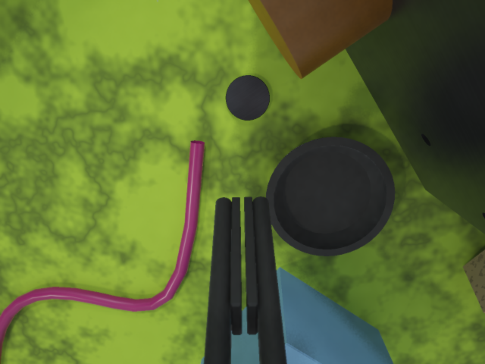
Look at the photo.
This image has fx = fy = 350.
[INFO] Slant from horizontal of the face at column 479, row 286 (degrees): 90°
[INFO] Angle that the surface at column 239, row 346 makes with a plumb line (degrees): 0°
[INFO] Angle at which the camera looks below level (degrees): 71°
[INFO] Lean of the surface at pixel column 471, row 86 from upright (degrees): 0°
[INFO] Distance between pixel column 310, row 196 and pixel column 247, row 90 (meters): 0.05 metres
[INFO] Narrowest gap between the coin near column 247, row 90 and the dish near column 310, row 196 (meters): 0.02 metres
